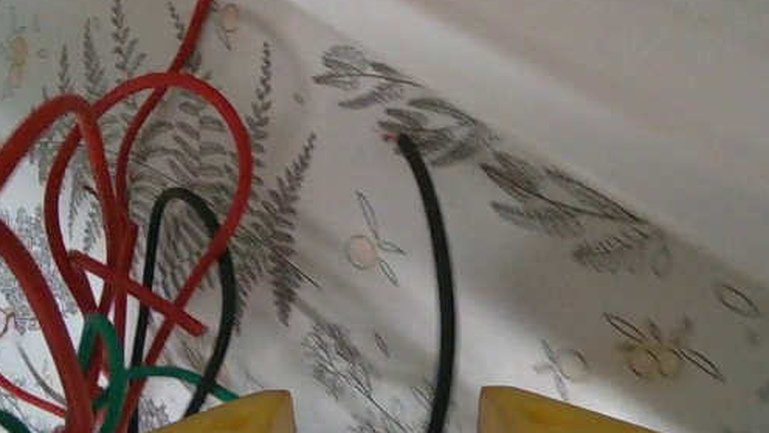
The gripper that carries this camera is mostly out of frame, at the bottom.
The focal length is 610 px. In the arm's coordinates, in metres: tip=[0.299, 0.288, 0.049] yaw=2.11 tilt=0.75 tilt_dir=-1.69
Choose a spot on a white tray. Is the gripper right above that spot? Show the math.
White tray: pixel (577, 2)
Where the gripper would land: (490, 362)
Gap right in the image ~ 0.019 m
Gap up in the image ~ 0.068 m
Image right, in the arm's axes = (cos(yaw), sin(yaw)) = (cos(2.11), sin(2.11)) = (-0.513, 0.858)
Image up, in the arm's axes = (-sin(yaw), cos(yaw)) = (-0.858, -0.513)
Move = gap right * image right + gap up * image up = 0.019 * (-0.513, 0.858) + 0.068 * (-0.858, -0.513) = (-0.068, -0.019) m
Goal = tip + move = (0.299, 0.288) + (-0.068, -0.019) = (0.231, 0.269) m
Distance to move = sqrt((-0.068)**2 + (-0.019)**2) = 0.071 m
Lined up (within 0.02 m)? 0.071 >= 0.02, so no
